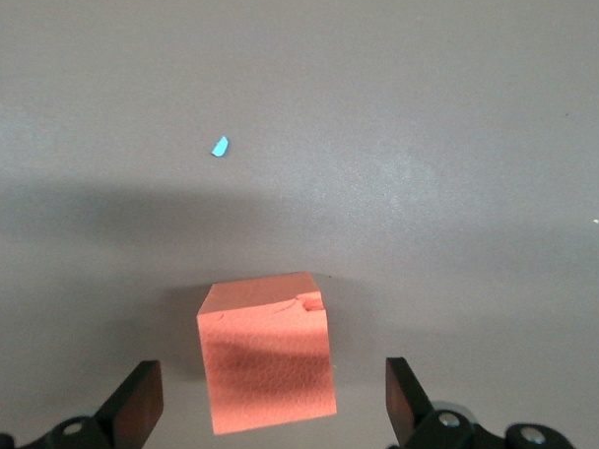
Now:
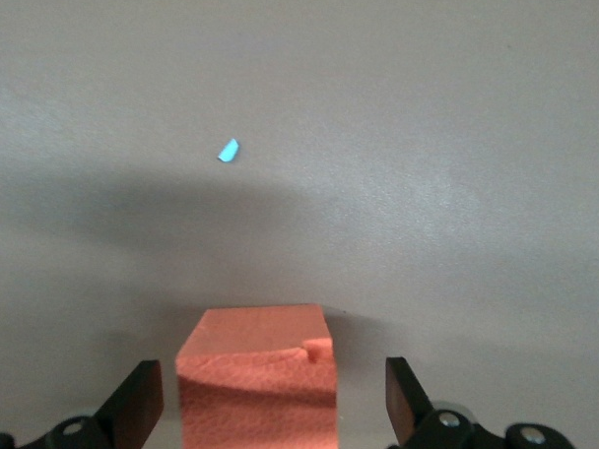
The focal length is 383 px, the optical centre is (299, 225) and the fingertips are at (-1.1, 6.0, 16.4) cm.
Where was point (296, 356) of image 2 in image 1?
[294, 306]
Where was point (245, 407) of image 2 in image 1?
[257, 352]
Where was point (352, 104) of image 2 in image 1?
[321, 99]
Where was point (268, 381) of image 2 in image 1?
[273, 328]
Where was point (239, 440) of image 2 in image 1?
[255, 389]
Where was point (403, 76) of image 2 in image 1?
[363, 72]
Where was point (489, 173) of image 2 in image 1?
[440, 148]
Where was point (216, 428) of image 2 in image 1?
[234, 377]
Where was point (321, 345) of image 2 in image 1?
[313, 297]
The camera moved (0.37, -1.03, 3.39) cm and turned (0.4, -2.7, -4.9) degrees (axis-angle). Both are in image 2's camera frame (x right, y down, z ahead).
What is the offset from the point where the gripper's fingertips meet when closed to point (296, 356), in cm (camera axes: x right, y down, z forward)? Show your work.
In image 1: (294, 306)
Lens distortion: small
Corrected for the turn = (294, 306) rotated by (-0.4, 2.7, 4.9) degrees = (305, 309)
Parallax in y = 309 - 356 = -47 px
Pixels from centre = 309 - 225 = 84 px
Depth = (focal length * move down - pixels from centre * move ahead) / parallax = (383 * (-1.03) - 84 * 3.39) / (-47) = (-394.49 - 284.76) / (-47) = -679.25 / (-47) = 14.5 cm
Right of the camera = (x - centre x) * depth / focal length = (296 - 299) * 14.5 / 383 = -0.1 cm
Down from the camera = (y - centre y) * depth / focal length = (356 - 225) * 14.5 / 383 = 5.0 cm
Offset = (right, down, depth) - fingertips = (-0.1, 5.0, 14.5) - (-1.1, 6.0, 16.4) = (1.0, -1.0, -1.9) cm
Would closing now pinch that exact spot? maybe
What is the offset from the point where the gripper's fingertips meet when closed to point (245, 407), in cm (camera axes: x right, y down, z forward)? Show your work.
In image 1: (257, 352)
Lens distortion: small
Corrected for the turn = (257, 352) rotated by (-0.4, 2.7, 4.9) degrees = (264, 351)
Parallax in y = 351 - 407 = -56 px
Pixels from centre = 351 - 225 = 126 px
Depth = (focal length * move down - pixels from centre * move ahead) / parallax = (383 * (-1.03) - 126 * 3.39) / (-56) = (-394.49 - 427.14) / (-56) = -821.63 / (-56) = 14.7 cm
Right of the camera = (x - centre x) * depth / focal length = (245 - 299) * 14.7 / 383 = -2.1 cm
Down from the camera = (y - centre y) * depth / focal length = (407 - 225) * 14.7 / 383 = 7.0 cm
Offset = (right, down, depth) - fingertips = (-2.1, 7.0, 14.7) - (-1.1, 6.0, 16.4) = (-1.0, 1.0, -1.7) cm
Would closing now pinch that exact spot? yes
